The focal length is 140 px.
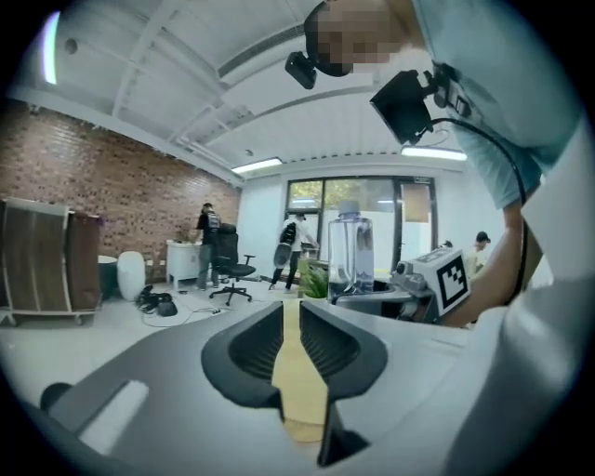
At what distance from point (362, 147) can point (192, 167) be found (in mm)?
3599

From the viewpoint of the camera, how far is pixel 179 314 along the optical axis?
4.303 feet

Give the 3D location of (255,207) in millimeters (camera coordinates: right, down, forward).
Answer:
(-1118, -786, 3785)

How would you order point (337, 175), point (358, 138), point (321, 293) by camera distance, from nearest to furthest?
point (321, 293), point (358, 138), point (337, 175)

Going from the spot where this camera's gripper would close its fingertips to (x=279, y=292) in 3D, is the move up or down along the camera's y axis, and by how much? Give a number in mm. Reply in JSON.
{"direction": "down", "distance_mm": 1078}

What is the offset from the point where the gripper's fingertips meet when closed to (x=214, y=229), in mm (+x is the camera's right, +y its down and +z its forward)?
(-1404, -171, 2116)

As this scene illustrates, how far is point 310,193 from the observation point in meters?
3.45

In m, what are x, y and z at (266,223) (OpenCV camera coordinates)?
(-0.758, -0.325, 3.607)

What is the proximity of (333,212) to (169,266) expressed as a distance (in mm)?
3648

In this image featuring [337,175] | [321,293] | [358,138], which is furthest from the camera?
[337,175]

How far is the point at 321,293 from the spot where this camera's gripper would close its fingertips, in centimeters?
45.4

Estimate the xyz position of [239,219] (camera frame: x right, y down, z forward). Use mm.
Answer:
(-1646, -476, 3956)

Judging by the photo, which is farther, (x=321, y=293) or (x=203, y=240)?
(x=203, y=240)

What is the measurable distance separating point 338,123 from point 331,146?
24.92 inches

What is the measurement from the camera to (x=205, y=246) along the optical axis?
2219 millimetres

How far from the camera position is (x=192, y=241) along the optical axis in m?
2.69

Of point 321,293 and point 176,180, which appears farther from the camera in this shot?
point 176,180

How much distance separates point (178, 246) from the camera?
2.08 meters

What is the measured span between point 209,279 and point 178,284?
2.056 feet

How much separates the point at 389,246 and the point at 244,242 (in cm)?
359.7

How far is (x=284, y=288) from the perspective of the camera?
2.80 metres

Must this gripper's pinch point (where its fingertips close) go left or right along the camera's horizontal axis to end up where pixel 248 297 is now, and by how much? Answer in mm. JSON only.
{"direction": "left", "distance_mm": 812}

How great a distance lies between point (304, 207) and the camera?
3477 millimetres

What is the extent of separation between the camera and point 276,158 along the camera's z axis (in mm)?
2414

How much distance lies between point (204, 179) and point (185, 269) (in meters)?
2.04

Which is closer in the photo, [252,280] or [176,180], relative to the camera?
[176,180]

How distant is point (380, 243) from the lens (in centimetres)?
275.5
